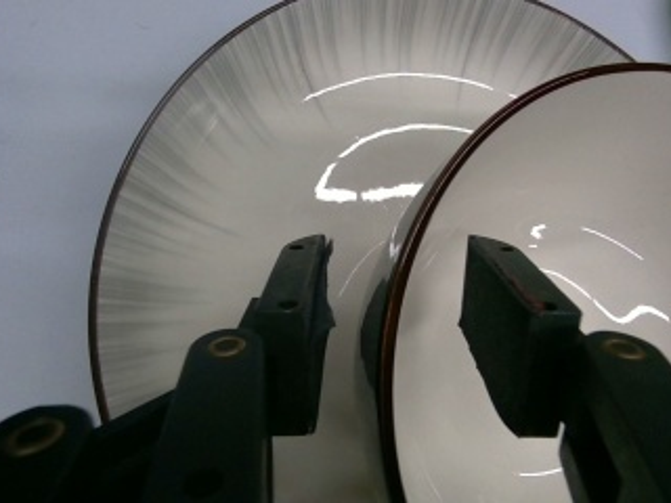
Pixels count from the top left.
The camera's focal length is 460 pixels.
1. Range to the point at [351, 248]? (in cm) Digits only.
20.1
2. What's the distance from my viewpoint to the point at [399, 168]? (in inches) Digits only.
8.2
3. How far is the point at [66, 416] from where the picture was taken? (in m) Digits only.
0.063
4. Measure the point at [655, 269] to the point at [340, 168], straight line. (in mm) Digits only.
132
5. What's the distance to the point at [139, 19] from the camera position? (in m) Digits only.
0.206
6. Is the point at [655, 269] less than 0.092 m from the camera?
no
